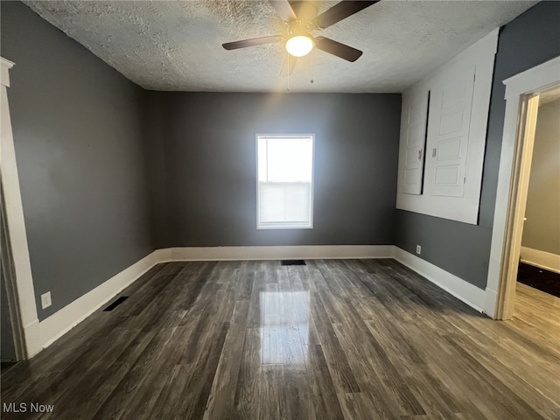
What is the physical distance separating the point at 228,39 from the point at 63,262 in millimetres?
2557

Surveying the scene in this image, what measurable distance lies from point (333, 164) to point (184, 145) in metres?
2.44

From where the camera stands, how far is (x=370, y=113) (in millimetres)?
3842

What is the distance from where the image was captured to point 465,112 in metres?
2.55

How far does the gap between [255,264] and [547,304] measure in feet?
11.3

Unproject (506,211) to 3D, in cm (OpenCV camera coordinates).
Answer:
(204, 1, 213)

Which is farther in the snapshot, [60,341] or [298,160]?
[298,160]

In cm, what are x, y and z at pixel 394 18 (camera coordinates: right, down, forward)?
(96, -161, 199)

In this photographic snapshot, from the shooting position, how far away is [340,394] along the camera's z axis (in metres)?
1.45

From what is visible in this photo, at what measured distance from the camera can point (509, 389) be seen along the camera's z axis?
4.84 feet

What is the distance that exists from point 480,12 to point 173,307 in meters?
3.87

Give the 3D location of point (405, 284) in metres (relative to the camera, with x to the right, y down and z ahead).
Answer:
(1.60, 0.95, 3.01)

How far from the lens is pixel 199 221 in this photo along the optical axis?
154 inches

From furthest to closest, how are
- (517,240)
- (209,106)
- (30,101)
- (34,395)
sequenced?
(209,106), (517,240), (30,101), (34,395)

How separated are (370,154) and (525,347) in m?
2.92

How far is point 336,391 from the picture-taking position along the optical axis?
4.81 ft

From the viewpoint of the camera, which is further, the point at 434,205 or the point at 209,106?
the point at 209,106

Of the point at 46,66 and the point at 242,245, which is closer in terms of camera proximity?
the point at 46,66

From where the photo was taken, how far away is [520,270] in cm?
343

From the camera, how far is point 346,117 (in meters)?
3.84

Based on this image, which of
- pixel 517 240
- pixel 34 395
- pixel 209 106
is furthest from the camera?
pixel 209 106

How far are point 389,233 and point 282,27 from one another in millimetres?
3385

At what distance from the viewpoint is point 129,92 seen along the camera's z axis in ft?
10.4
